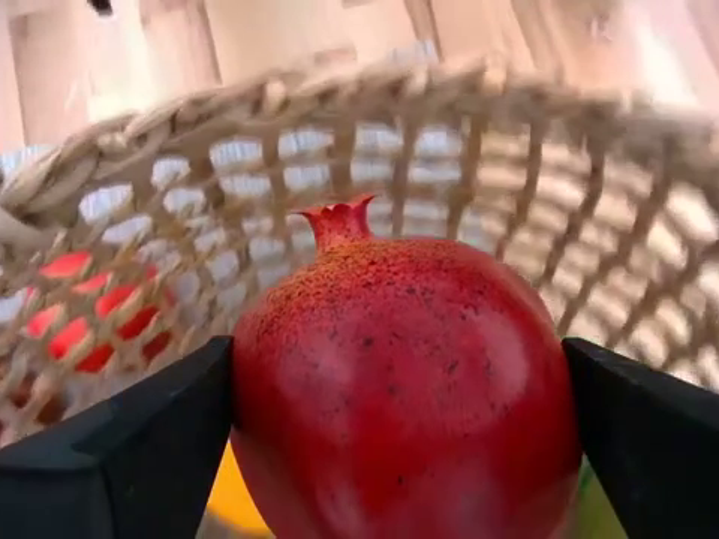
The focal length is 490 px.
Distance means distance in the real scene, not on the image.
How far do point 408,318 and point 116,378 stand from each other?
0.649ft

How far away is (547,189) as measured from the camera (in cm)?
18.6

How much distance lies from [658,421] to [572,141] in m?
0.096

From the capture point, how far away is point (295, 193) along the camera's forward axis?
7.69 inches

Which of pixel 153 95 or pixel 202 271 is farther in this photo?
pixel 153 95

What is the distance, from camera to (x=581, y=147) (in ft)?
0.486

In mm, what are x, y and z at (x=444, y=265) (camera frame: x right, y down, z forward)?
(16, -1, 94)

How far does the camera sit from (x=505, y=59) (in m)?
0.325

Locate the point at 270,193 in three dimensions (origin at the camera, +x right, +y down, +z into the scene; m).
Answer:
(-0.035, -0.030, 0.193)

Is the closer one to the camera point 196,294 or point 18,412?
point 18,412

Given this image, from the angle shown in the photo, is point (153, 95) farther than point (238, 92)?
Yes

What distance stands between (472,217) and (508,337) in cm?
13.9

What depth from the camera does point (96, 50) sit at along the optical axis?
335 millimetres

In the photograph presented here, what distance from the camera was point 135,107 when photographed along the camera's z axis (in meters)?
0.326

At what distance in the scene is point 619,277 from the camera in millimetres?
211

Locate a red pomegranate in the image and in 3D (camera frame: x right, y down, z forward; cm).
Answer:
(399, 373), at (0.7, 1.7, 8.1)

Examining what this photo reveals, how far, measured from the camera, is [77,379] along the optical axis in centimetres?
21.2

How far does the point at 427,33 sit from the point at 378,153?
20.1cm
